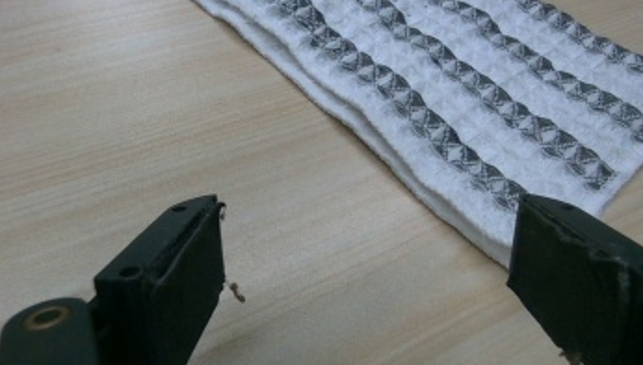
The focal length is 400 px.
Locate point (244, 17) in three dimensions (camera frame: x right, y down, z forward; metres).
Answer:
(-0.034, -0.073, 0.180)

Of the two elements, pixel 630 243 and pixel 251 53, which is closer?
pixel 630 243

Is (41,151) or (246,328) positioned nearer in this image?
(246,328)

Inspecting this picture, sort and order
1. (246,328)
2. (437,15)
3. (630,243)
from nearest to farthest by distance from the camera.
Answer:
(630,243)
(246,328)
(437,15)

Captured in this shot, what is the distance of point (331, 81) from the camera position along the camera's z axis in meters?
0.166

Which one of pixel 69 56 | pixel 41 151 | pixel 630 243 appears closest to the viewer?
pixel 630 243

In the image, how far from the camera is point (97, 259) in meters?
0.122

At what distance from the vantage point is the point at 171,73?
161 mm

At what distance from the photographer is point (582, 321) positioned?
0.069 metres

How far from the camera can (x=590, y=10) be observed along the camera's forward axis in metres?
0.220

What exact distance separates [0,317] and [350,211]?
0.343ft

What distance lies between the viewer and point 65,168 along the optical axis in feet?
0.445

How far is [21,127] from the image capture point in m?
0.141

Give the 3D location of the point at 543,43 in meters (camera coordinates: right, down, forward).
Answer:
(0.108, -0.067, 0.191)

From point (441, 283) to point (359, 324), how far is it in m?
0.031

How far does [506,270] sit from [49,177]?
0.509ft

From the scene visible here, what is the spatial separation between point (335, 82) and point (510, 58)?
0.085 m

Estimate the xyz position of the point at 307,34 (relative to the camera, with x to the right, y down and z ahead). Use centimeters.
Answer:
(-0.6, -6.4, 17.7)

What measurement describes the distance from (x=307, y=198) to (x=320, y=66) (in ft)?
0.203

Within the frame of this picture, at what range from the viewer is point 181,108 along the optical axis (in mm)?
153

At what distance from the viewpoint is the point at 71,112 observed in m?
0.147

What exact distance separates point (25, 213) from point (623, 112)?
0.230 metres

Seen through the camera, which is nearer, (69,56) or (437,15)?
(69,56)
